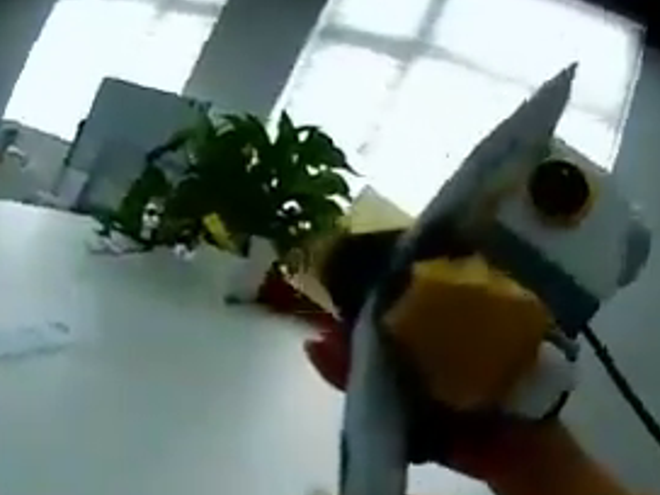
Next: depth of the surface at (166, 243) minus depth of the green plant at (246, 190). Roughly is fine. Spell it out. twenty-seven centimetres
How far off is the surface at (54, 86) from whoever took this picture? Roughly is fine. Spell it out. three hundred twenty-three centimetres
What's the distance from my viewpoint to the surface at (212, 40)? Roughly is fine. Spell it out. two hundred eighty-six centimetres
